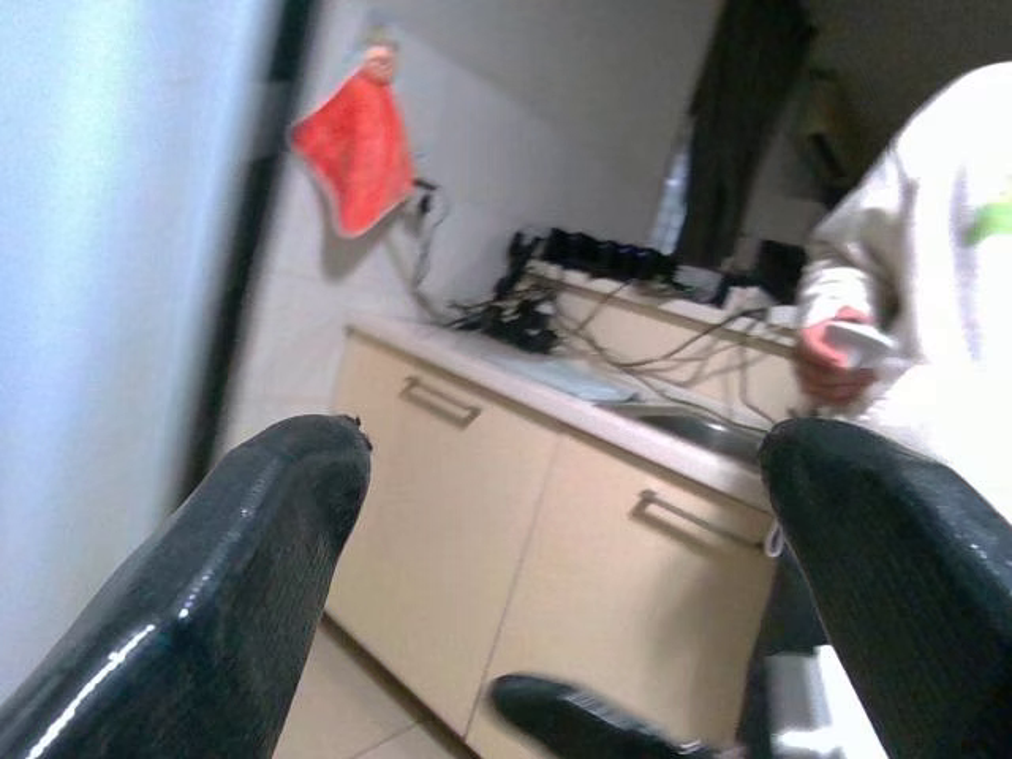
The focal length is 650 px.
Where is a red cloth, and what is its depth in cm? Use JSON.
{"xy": [353, 141], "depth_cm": 108.3}
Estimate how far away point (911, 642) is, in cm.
6.8
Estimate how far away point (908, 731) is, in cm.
6.9
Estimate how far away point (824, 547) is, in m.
0.085
